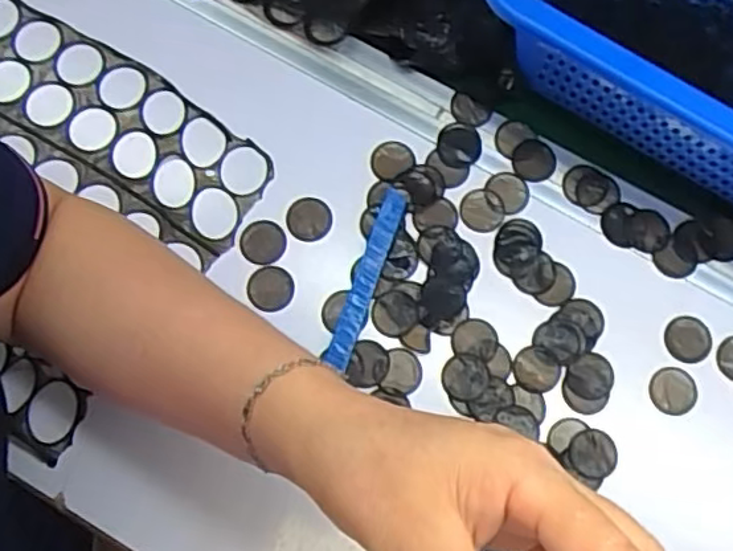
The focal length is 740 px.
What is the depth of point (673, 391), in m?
0.436
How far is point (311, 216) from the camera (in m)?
0.459
